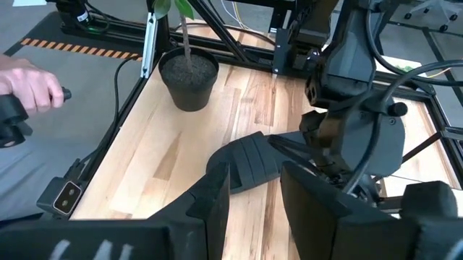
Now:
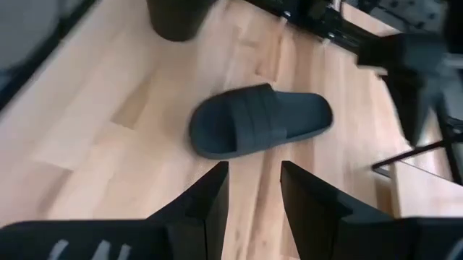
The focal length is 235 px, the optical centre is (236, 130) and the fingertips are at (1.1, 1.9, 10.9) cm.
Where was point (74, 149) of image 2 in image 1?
[132, 200]
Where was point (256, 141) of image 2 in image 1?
[254, 177]
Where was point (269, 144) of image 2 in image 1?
[266, 178]
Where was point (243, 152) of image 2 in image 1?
[247, 186]
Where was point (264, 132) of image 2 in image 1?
[260, 169]
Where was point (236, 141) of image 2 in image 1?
[240, 179]
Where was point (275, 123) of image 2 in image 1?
[267, 161]
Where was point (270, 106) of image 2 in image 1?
[262, 149]
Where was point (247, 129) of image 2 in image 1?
[246, 169]
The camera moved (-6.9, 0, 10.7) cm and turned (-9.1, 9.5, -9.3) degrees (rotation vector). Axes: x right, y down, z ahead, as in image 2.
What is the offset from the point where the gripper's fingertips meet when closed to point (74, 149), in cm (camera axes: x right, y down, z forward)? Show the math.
In image 1: (132, 200)
Lens distortion: small
With the camera's turn undone = (132, 200) rotated by (9.1, -9.5, 9.3) degrees = (77, 144)
Shift in y = 144 − 149 = -5 px, too small to triangulate
Depth ≈ 27.0 cm
Right of the camera ≈ -18.9 cm
Down from the camera ≈ 2.3 cm
Offset = (right, down, depth) − fingertips = (-18.9, 2.3, 27.0) − (1.1, 1.9, 10.9) = (-20.0, 0.4, 16.1) cm
Is that point where the fingertips would close? no
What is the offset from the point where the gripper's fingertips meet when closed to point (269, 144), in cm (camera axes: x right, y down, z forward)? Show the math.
In image 1: (266, 178)
Lens distortion: small
With the camera's turn undone = (266, 178) rotated by (9.1, -9.5, 9.3) degrees = (222, 141)
Shift in x = 222 − 269 = -47 px
Pixels from centre = 222 − 236 = -14 px
Depth = (focal length × move right − pixels from centre × move ahead) ÷ shift = (235 × (-6.9) − (-14) × 10.7) ÷ (-47) = (-1621.5 − (-149.8)) ÷ (-47) = -1471.7 ÷ (-47) = 31.3 cm
Right of the camera = (x − centre x) × depth ÷ focal length = (269 − 236) × 31.3 ÷ 235 = 4.4 cm
Down from the camera = (y − centre y) × depth ÷ focal length = (144 − 130) × 31.3 ÷ 235 = 1.9 cm
Offset = (right, down, depth) − fingertips = (4.4, 1.9, 31.3) − (1.1, 1.9, 10.9) = (3.3, 0.0, 20.4) cm
Is that point where the fingertips would close? no
